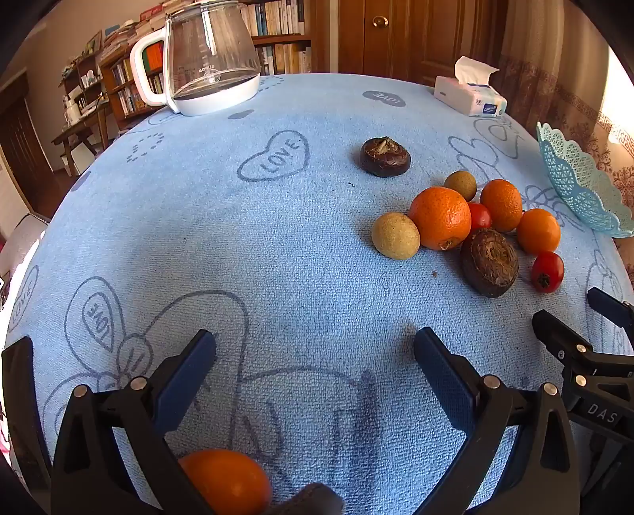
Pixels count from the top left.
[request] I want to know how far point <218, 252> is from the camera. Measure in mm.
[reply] About 138 mm.
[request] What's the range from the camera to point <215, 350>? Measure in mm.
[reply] About 103 mm.
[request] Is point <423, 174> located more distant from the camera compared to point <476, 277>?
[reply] Yes.
